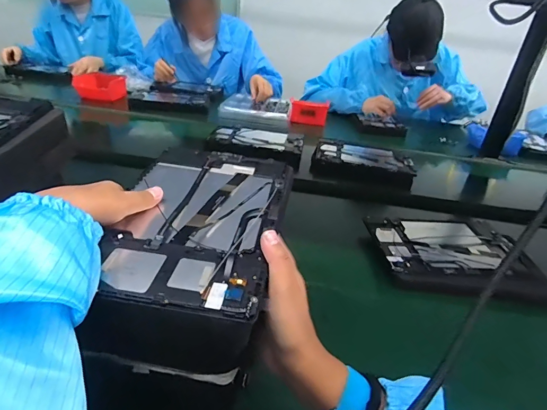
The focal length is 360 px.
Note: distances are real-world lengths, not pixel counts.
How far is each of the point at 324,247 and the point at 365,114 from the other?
2.478ft

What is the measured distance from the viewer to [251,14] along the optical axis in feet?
6.795

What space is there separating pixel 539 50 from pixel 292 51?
4.785 feet

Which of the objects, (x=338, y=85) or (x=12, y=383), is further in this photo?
(x=338, y=85)

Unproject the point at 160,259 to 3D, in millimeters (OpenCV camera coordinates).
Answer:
(-85, 41, 269)

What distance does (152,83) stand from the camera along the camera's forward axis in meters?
1.294

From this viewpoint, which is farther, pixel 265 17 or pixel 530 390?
pixel 265 17

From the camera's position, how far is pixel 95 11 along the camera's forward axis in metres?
1.450

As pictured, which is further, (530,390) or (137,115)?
(137,115)

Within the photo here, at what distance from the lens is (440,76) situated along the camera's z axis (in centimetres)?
128.8

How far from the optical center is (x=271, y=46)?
85.88 inches

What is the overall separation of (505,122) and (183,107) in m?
0.927

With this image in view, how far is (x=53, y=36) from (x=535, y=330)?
1851 mm

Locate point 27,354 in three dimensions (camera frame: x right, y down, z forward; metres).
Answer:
(-0.126, 0.076, 0.183)

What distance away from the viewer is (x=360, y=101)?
123.8cm

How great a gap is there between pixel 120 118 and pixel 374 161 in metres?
0.793

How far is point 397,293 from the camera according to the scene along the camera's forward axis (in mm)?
488

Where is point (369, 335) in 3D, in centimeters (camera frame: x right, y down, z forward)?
(12.6, 17.2, 47.2)

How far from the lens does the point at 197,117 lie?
1120 mm

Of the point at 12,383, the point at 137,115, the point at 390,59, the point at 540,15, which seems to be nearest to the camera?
the point at 12,383

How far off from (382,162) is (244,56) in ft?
2.617

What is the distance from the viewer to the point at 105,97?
114.7 cm

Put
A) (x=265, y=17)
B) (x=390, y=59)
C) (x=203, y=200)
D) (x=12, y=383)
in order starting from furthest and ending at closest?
(x=265, y=17), (x=390, y=59), (x=203, y=200), (x=12, y=383)
